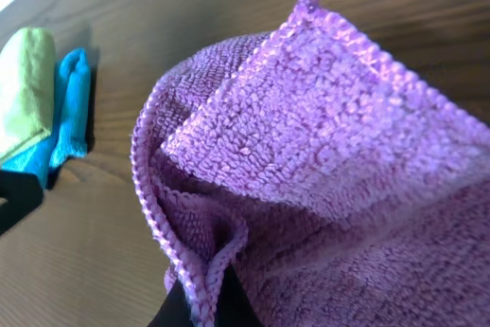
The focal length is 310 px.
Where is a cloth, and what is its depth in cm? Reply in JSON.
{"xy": [8, 117], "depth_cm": 30.5}
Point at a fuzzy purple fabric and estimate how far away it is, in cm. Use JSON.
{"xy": [386, 237], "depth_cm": 11.1}
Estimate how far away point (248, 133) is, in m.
0.101
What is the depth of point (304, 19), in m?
0.085
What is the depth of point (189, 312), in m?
0.068
